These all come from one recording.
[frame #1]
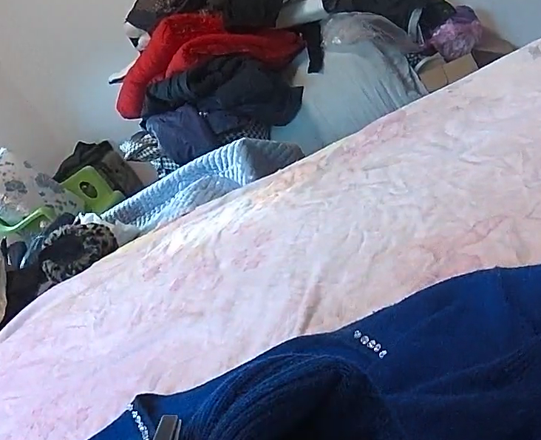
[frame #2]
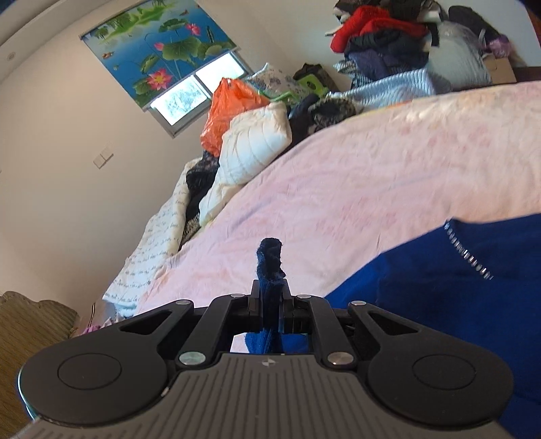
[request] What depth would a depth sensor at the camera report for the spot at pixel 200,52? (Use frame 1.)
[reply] It's 1.786 m away.
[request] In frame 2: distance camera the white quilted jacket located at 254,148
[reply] The depth is 0.812 m.
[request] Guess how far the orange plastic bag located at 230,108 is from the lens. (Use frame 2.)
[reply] Depth: 1.093 m.
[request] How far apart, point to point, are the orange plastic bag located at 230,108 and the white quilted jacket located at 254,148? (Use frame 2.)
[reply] Around 0.430 m, point to point.
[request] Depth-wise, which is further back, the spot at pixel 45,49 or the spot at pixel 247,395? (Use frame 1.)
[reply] Looks like the spot at pixel 45,49.
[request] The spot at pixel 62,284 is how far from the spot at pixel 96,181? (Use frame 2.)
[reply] Somewhere around 0.968 m.
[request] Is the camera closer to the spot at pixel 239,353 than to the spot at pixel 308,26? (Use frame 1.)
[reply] yes
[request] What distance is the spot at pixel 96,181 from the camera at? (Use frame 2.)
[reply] Close to 1.760 m.
